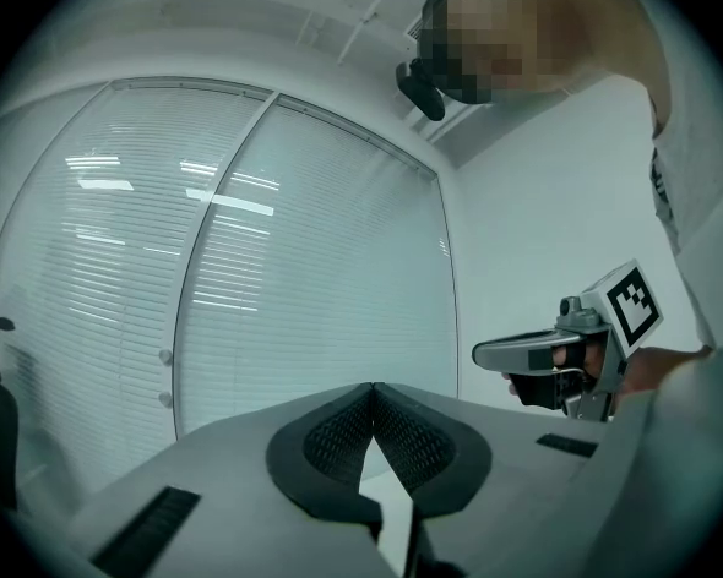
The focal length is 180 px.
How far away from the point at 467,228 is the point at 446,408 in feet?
4.49

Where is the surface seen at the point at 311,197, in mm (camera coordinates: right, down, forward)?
(-188, -345, 653)

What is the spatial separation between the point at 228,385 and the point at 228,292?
0.25 m

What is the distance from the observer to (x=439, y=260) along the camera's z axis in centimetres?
95.0

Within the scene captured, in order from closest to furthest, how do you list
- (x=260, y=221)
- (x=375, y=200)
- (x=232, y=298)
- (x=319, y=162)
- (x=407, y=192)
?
1. (x=232, y=298)
2. (x=260, y=221)
3. (x=319, y=162)
4. (x=375, y=200)
5. (x=407, y=192)

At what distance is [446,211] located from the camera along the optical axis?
1.08 metres

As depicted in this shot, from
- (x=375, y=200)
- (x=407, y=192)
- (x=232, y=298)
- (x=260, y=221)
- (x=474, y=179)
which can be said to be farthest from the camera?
(x=474, y=179)

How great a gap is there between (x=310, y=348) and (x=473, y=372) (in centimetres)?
78.1

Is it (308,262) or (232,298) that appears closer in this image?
(232,298)

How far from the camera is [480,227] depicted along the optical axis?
100.8 centimetres

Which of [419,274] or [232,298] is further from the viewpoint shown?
[419,274]

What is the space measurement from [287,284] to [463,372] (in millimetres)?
909

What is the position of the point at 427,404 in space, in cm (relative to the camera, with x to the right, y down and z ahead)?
(3.1, 5.5, 7.6)

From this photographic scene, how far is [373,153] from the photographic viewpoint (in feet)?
2.95

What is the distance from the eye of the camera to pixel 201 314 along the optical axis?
1.345 ft

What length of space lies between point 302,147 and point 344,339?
814 mm

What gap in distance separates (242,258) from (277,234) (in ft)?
0.45

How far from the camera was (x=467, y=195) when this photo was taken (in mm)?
1143

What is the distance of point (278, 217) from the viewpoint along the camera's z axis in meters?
0.57

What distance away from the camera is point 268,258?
53.4 cm

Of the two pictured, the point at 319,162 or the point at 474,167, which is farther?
the point at 474,167

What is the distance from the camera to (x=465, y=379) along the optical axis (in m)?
0.80

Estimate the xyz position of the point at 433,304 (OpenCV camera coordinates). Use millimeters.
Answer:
(344, 73, 850)
